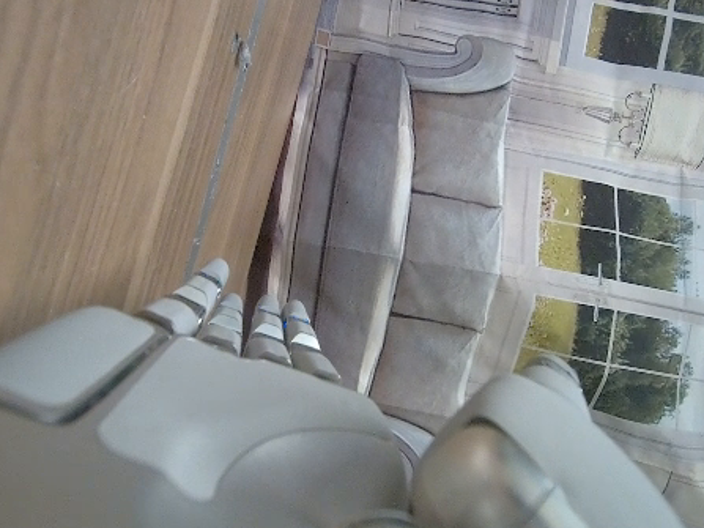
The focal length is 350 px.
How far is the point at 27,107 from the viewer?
4.37 inches

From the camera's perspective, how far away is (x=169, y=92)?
0.632 ft

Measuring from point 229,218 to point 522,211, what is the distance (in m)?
0.444

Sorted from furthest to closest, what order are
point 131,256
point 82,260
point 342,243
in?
point 342,243 → point 131,256 → point 82,260

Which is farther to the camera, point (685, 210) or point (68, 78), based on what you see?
point (685, 210)

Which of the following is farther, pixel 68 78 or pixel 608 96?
pixel 608 96

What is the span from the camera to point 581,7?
603mm

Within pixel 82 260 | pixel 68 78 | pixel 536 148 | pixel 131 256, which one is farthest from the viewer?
pixel 536 148

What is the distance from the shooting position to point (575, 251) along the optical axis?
559 mm

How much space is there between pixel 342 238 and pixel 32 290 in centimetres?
42.9

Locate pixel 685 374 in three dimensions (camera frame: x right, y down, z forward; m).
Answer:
(0.518, 0.160, 0.560)

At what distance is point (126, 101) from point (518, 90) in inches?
23.90

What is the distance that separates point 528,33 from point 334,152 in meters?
0.367

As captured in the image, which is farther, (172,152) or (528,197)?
(528,197)

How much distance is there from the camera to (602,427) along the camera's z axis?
0.567 meters

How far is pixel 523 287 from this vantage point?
1.769 feet

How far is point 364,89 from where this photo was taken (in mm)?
578

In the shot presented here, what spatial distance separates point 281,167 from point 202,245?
26.8 centimetres

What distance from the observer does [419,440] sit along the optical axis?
21.46 inches

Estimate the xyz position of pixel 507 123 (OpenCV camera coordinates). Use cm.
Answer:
(25.3, -21.1, 59.3)

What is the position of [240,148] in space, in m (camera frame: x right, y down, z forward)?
(-0.110, -0.104, 0.343)

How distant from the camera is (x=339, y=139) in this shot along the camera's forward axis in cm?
56.0

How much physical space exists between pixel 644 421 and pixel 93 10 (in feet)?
2.474
